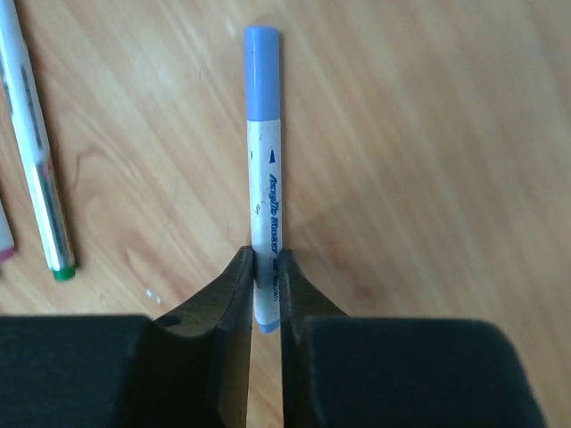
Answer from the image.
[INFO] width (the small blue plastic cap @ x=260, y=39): 0.5 in
